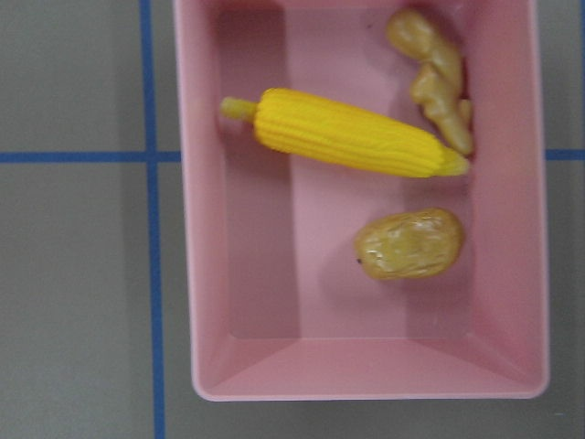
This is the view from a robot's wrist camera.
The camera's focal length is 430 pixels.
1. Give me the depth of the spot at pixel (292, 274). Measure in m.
The depth is 0.385 m.
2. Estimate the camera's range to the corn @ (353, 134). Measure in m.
Around 0.329 m.
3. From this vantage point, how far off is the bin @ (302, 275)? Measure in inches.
Around 15.2 in.
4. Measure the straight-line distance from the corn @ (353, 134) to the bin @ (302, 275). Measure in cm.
Best guess: 13.5 cm.
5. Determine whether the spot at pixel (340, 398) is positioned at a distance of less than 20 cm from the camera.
No.
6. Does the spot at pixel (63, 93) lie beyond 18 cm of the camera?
Yes.
